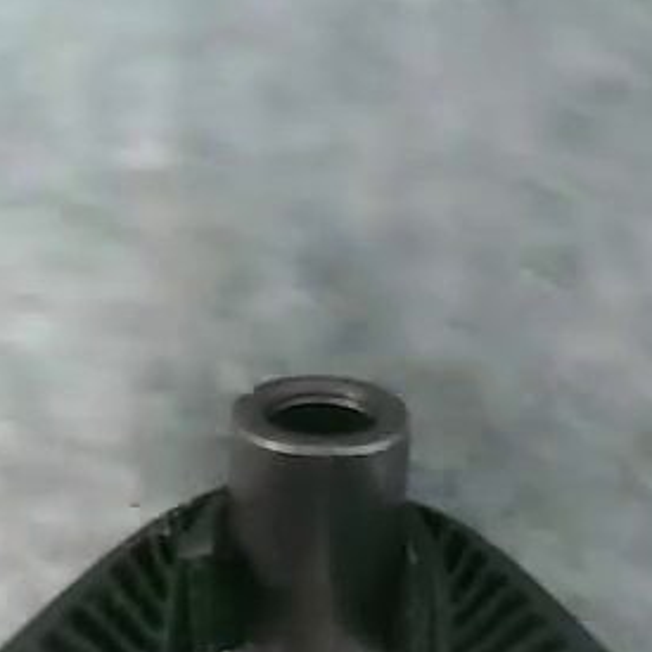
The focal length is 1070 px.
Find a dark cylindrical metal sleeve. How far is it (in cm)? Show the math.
Location: (316, 439)
Opposite edges: (240, 553), (401, 559)
Apparent size = sqrt((401 - 240)**2 + (559 - 553)**2) = 161 px
Real size ~ 1.7 cm
Depth = focal length * real size / apparent size = 1070 * 1.7 / 161 = 11.3 cm
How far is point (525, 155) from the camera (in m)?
0.125
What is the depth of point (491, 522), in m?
0.130
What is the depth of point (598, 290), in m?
0.127
